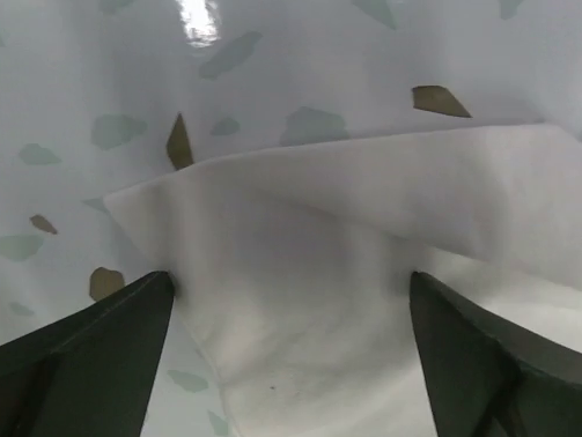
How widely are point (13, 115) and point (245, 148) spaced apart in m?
0.068

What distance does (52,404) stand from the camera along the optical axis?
0.271 ft

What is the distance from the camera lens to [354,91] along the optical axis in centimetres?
12.5

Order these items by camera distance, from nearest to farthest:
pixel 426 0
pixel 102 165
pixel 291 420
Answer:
pixel 426 0 < pixel 102 165 < pixel 291 420

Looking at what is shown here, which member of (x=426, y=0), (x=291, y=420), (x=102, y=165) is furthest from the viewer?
(x=291, y=420)

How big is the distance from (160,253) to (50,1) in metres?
0.078

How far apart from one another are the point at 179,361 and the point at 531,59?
152 millimetres

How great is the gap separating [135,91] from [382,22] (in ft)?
0.232

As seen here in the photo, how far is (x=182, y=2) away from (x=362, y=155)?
6.4 centimetres

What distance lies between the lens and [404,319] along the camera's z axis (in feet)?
0.511

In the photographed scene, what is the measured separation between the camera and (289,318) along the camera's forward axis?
0.519 feet

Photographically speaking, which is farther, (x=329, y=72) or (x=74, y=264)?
(x=74, y=264)

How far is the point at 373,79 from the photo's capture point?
12.3 centimetres

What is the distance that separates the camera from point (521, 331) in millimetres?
92

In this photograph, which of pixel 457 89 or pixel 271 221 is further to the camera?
pixel 271 221

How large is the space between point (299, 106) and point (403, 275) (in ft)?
0.214

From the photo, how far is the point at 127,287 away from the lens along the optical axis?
0.128m

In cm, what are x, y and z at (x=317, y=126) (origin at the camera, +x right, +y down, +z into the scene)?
(0.8, -2.7, 12.9)

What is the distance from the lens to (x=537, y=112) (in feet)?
0.407

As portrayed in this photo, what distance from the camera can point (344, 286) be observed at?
0.497 feet

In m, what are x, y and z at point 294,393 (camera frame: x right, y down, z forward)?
(0.001, 0.066, 0.173)

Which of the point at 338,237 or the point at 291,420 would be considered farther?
the point at 291,420

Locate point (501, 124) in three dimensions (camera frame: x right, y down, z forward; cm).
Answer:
(6.1, -2.7, 12.6)
